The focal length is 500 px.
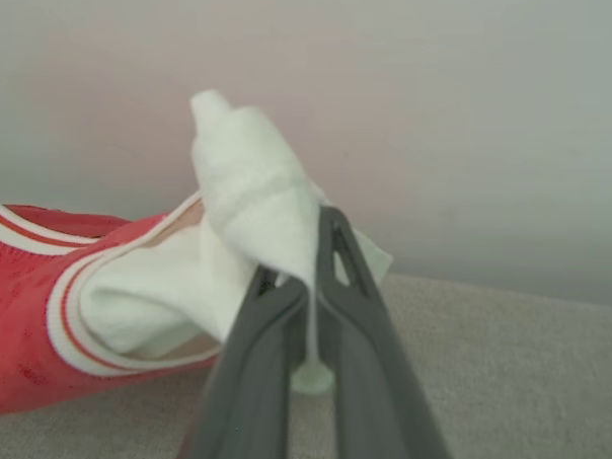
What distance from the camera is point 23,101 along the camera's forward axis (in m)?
0.46

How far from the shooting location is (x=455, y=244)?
453 millimetres

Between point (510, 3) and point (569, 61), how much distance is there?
0.06m

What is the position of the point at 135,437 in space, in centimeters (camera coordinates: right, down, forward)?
(-7.6, 9.3, 22.7)

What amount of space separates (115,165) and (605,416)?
44.1 centimetres

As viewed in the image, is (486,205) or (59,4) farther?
(486,205)

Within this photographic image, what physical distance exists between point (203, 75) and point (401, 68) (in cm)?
16.0

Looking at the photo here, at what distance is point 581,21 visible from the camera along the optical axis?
0.31 m

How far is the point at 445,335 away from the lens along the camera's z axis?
0.26 meters

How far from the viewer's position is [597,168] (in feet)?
1.29

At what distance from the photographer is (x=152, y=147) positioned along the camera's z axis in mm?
464

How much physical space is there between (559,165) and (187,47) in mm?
315

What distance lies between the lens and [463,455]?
0.22 meters

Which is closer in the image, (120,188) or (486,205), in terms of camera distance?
(486,205)

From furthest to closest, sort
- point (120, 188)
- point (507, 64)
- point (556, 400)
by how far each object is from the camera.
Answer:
point (120, 188) → point (507, 64) → point (556, 400)

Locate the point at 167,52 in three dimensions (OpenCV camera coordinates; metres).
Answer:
(-0.111, -0.143, 0.389)

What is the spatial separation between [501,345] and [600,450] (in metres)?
0.06

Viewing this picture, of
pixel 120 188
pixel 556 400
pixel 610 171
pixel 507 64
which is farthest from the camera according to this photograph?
pixel 120 188

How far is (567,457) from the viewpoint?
21.5 centimetres

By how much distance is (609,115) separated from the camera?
0.36 m

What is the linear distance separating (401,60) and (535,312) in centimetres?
19.9

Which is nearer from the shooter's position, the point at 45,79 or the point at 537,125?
the point at 537,125

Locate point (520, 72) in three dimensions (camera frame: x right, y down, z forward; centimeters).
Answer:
(15.5, -11.4, 34.8)
